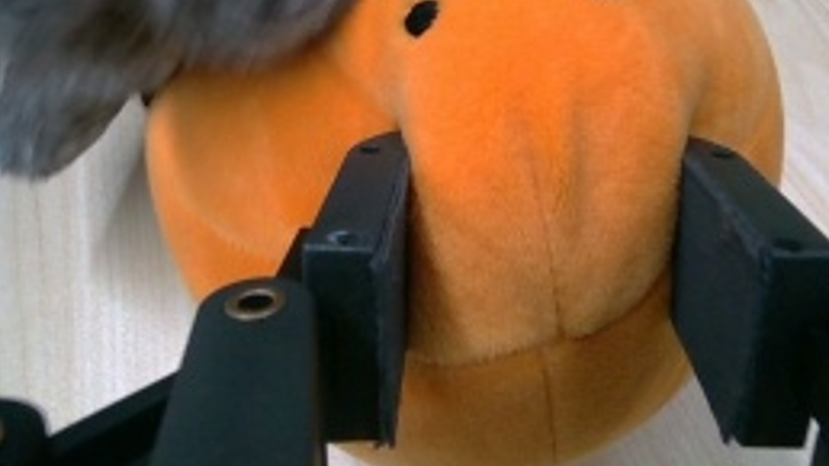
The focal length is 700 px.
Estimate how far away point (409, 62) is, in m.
0.088
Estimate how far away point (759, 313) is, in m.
0.068
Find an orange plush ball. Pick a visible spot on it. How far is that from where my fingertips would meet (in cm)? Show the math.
Where the fingertips would meet: pixel (524, 176), depth ≈ 11.2 cm
Orange plush ball: pixel (547, 43), depth ≈ 8.6 cm
Forward = object depth - fingertip depth = 8.6 - 11.2 = -2.6 cm
Right of the fingertips ≈ 0.1 cm
Down from the fingertips ≈ -1.8 cm
Straight-line distance = √(forward² + right² + down²) = √((-2.6)² + 0.1² + (-1.8)²) = 3.2 cm
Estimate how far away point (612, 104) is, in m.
0.084
